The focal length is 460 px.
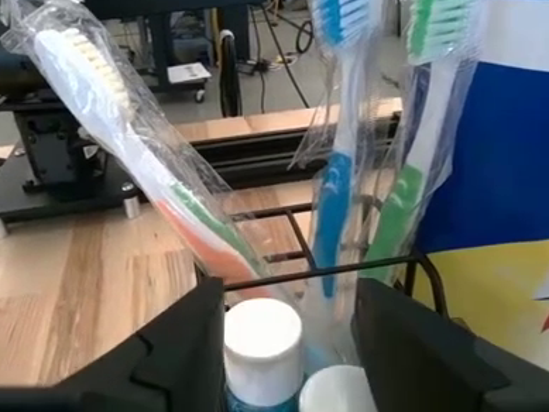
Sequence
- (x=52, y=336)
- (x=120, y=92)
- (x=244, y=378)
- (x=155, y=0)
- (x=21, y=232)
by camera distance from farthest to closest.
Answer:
(x=155, y=0) > (x=21, y=232) > (x=52, y=336) > (x=120, y=92) > (x=244, y=378)

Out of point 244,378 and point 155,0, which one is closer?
point 244,378

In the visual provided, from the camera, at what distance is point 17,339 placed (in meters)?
0.256

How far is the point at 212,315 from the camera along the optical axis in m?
0.083

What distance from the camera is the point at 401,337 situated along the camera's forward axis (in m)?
0.081

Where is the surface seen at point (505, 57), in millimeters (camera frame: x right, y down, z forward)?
(60, -39, 123)

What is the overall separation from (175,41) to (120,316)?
3495 millimetres

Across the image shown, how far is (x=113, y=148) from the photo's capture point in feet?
0.424

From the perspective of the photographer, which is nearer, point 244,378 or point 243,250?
point 244,378

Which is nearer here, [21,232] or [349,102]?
[349,102]

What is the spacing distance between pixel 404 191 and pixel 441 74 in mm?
39

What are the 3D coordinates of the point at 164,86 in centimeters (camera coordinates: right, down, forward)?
(-79.4, -85.4, 325.4)

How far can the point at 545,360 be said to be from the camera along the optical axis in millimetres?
151

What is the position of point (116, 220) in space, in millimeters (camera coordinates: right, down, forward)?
(-129, 12, 364)

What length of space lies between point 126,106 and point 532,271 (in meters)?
0.129

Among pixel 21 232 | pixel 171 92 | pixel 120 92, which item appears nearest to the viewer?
pixel 120 92

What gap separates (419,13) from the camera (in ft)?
0.348

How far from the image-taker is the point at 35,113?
336 mm

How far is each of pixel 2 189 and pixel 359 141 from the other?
0.335 meters

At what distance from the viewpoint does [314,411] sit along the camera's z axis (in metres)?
0.100

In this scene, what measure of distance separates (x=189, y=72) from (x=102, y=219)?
316.8cm

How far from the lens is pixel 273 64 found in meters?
3.704

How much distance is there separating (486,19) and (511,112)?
0.025 metres
